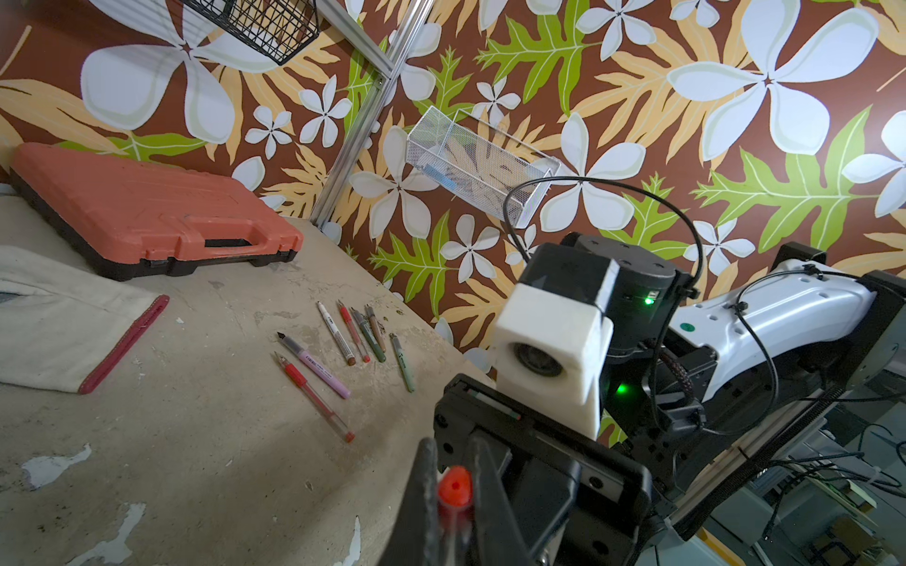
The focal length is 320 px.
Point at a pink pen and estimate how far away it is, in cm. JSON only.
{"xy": [288, 340], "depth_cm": 41.0}
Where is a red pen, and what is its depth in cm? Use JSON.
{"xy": [344, 313], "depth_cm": 53.6}
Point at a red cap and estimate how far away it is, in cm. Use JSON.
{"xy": [454, 490], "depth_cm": 7.3}
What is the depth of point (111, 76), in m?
0.390
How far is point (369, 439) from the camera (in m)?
0.372
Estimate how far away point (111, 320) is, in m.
0.295
